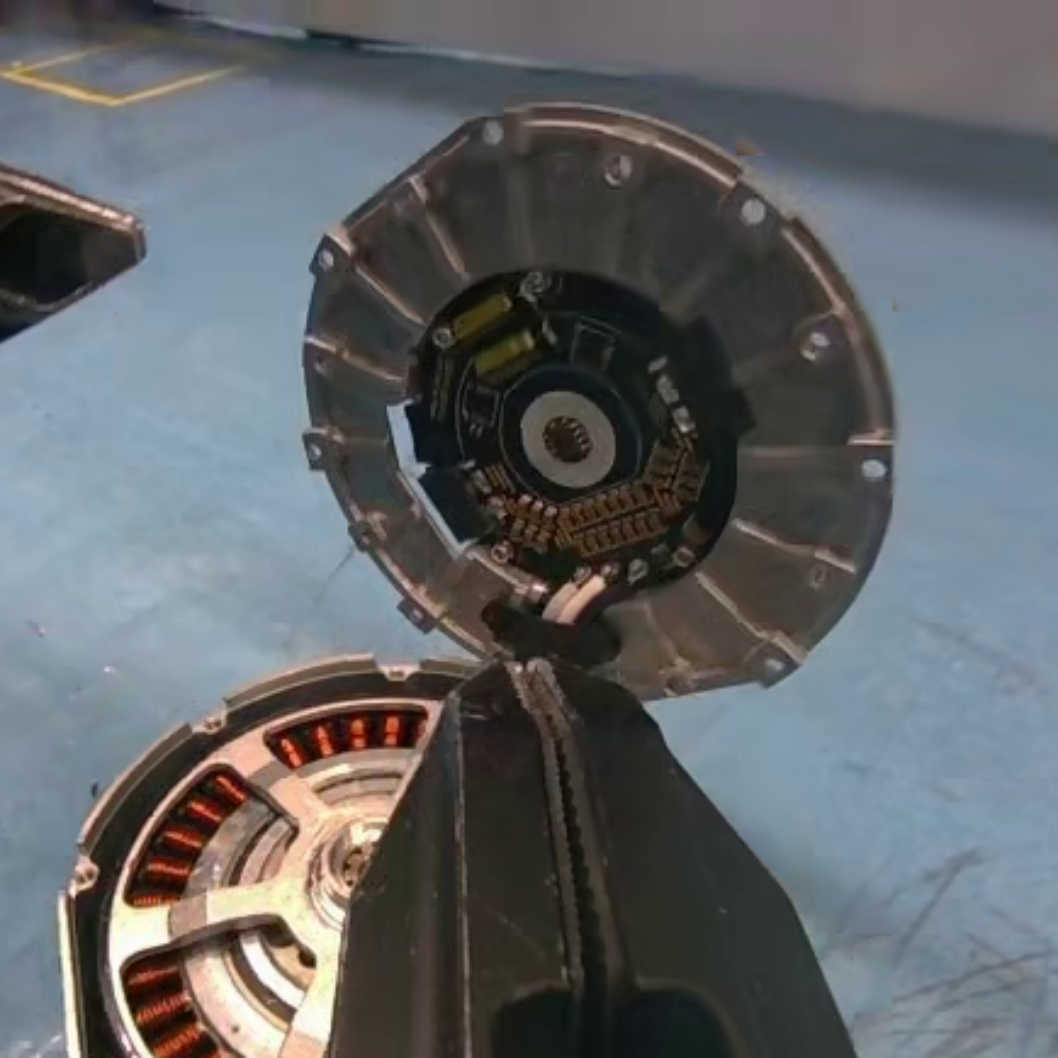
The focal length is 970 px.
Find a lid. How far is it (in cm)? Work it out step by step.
Location: (623, 366)
Edges: (307, 372), (893, 429)
Span in the image = sqrt((893 - 307)**2 + (429 - 372)**2) = 589 px
Physical span ~ 8.4 cm
Depth = focal length * physical span / span in the image = 970 * 8.4 / 589 = 13.8 cm
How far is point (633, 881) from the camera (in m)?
0.07
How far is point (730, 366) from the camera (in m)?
0.12
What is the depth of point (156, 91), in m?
0.70
